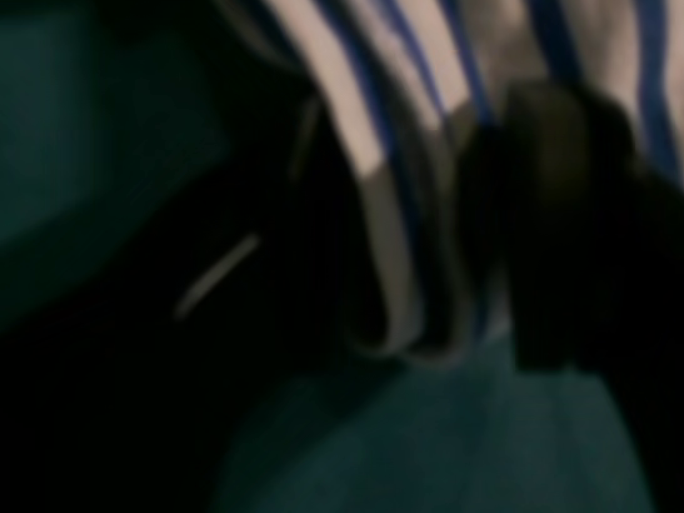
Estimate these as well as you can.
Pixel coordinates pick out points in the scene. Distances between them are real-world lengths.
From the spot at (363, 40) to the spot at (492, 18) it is 2.2 cm.
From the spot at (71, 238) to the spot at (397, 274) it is 5.0 cm.
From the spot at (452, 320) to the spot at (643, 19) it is 5.9 cm.
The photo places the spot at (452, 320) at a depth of 10.3 cm.
